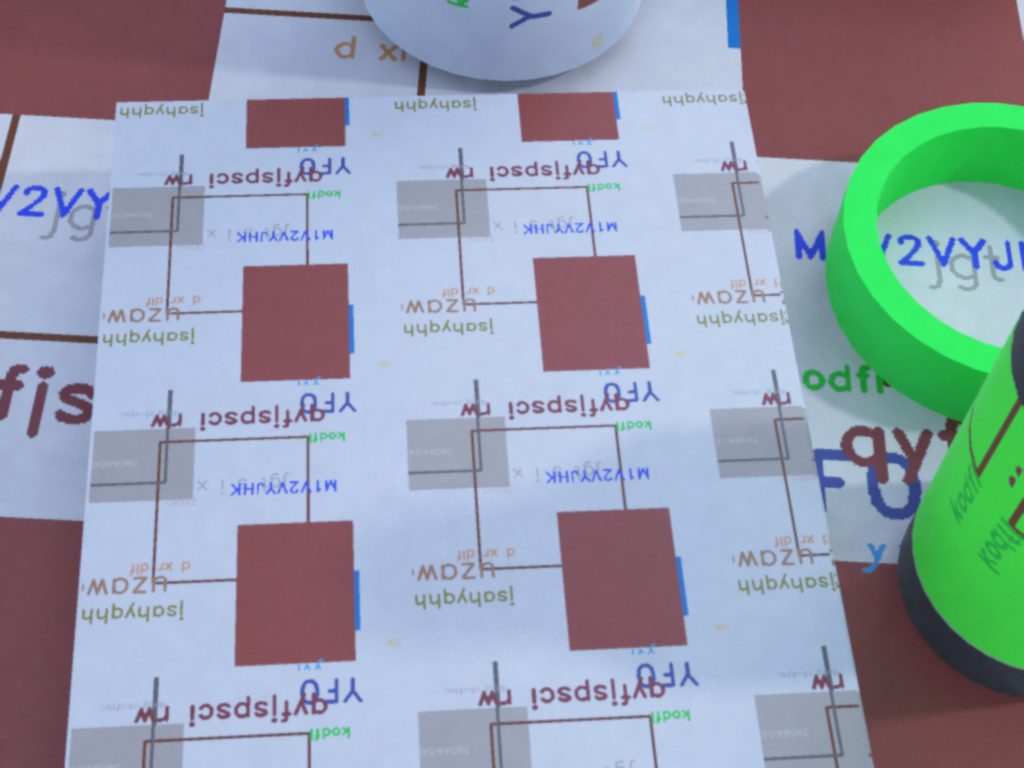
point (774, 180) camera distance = 47.8 centimeters.
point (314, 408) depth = 39.2 centimeters.
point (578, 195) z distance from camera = 43.0 centimeters.
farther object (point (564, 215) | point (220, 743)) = Point (564, 215).
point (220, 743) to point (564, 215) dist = 16.2 centimeters.
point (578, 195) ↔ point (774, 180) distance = 7.7 centimeters.
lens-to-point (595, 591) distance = 36.9 centimeters.
